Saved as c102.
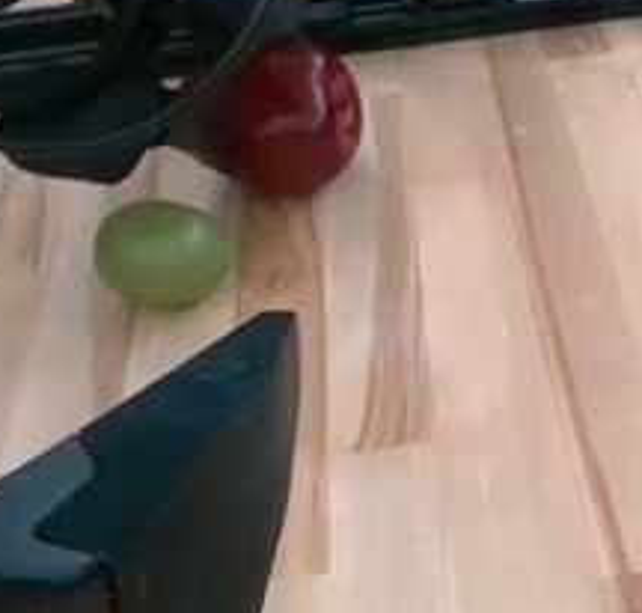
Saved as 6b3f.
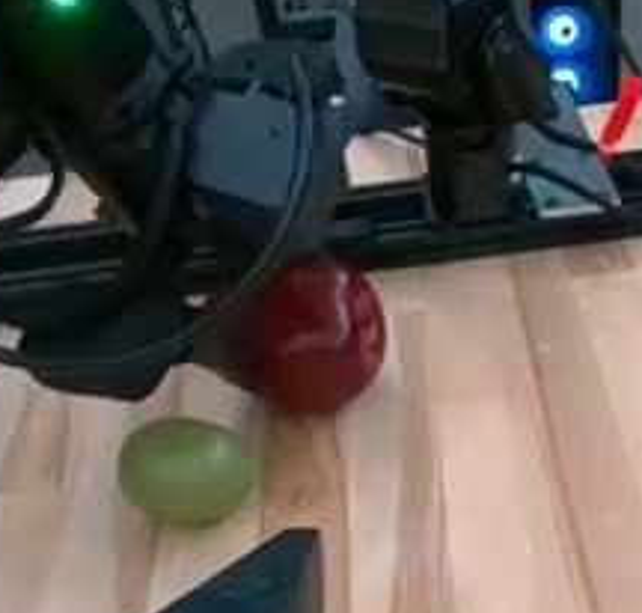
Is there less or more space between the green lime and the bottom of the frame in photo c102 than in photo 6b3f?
more

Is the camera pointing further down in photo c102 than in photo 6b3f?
yes

